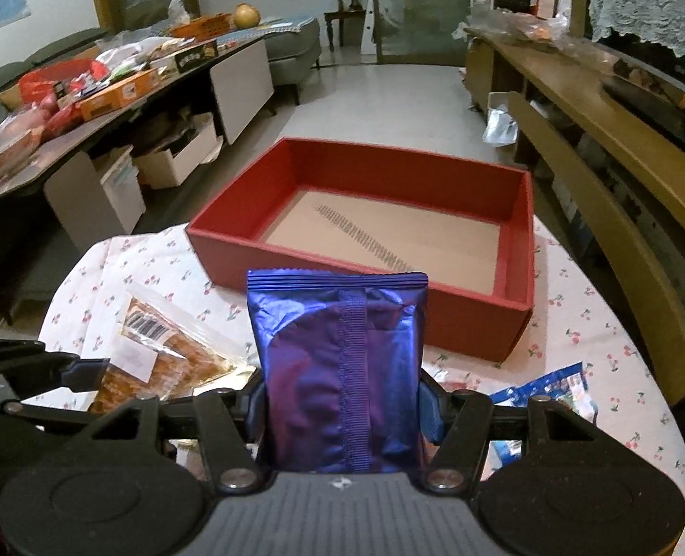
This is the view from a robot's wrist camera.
greater camera distance (pixel (x=177, y=201), the purple foil packet) - pixel (x=177, y=201)
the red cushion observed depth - not in view
